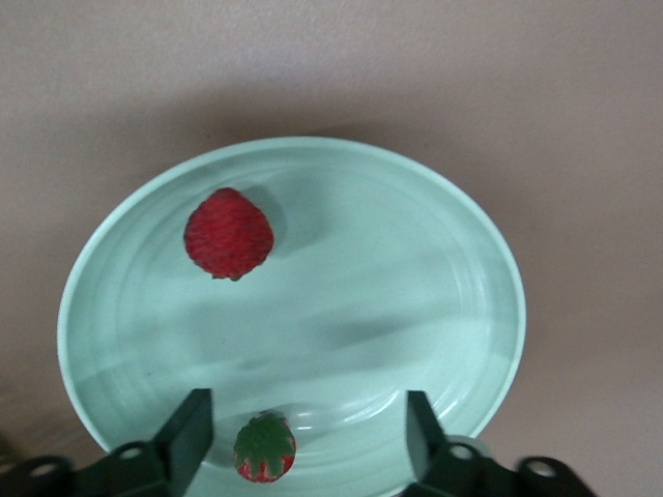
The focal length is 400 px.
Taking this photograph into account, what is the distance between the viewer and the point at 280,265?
0.580ft

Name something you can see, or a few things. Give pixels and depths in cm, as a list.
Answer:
- plate [435,281]: 18.7 cm

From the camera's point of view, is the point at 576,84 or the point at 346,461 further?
the point at 346,461

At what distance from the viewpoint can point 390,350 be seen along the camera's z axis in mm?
202

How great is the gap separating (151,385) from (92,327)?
0.043 m

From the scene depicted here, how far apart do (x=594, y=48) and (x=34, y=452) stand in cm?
32.5

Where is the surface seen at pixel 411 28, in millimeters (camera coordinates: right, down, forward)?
(29, -84, 150)

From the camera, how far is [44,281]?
0.172 m

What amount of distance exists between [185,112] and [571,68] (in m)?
0.155

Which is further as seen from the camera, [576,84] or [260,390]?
[260,390]

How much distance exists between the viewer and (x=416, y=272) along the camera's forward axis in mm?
185

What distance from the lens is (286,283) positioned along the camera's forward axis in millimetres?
181

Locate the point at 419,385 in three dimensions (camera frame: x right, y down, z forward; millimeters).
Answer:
(44, 70, 210)

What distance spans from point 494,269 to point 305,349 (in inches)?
3.75

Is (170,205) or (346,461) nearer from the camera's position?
(170,205)

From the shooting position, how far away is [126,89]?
14.6 cm

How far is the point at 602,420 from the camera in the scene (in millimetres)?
249

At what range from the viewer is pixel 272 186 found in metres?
0.160
